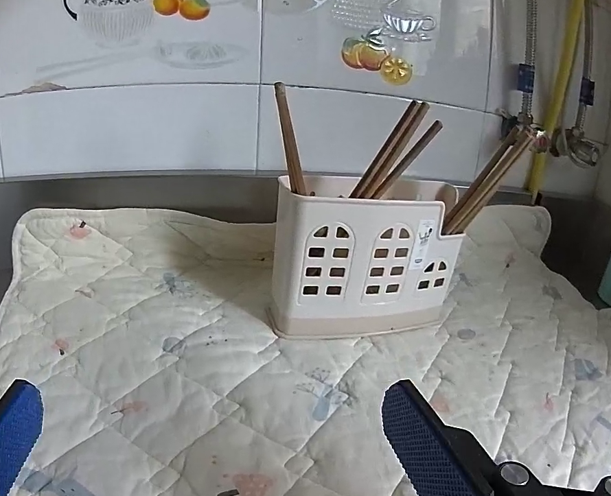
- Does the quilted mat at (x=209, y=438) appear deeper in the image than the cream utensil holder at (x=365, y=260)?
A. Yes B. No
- B
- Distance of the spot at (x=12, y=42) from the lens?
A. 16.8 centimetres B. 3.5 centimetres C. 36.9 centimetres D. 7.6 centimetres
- C
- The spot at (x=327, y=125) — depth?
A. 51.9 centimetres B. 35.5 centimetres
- A
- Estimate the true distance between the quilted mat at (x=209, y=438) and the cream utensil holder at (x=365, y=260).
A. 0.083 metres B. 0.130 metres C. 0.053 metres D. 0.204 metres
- D
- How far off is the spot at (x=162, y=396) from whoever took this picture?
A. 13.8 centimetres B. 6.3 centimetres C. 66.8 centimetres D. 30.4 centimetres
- D
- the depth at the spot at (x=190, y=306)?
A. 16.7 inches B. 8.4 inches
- A
